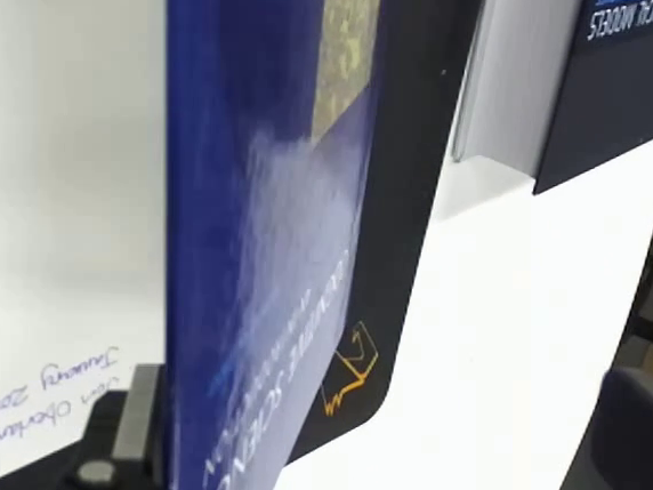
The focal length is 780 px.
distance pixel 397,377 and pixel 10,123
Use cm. 30.8 centimeters.
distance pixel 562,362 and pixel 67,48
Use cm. 54.6 centimeters.
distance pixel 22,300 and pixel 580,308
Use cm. 52.1 centimeters.
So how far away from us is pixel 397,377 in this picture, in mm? 443 millimeters.
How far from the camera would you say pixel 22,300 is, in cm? 19.3 centimeters.
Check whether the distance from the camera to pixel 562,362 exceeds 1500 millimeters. No.
